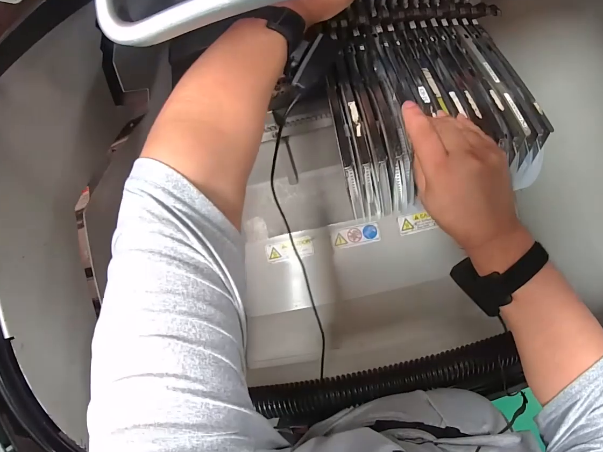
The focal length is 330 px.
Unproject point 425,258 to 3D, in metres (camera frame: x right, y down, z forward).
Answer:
(0.223, 0.060, 0.569)

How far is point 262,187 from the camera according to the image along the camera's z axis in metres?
0.658

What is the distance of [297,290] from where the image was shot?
685 mm

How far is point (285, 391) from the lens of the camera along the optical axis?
47.5cm

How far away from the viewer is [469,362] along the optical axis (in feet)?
1.392

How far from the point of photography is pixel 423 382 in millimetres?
427

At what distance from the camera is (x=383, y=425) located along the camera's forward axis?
332 mm

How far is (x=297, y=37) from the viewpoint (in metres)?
0.285

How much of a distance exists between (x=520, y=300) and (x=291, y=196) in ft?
1.571

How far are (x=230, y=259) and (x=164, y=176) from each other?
7.2 cm

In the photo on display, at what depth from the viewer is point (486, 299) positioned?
294mm

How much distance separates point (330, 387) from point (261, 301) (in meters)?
0.274

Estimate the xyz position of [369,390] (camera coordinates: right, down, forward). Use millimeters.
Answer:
(92, 247, 443)

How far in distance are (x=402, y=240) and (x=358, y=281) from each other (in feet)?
0.374

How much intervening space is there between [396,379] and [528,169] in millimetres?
356

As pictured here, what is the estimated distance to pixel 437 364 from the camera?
44.1 centimetres

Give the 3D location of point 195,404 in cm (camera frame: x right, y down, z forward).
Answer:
(-6.4, 9.9, 16.1)

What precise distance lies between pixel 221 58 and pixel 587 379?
41.6 centimetres
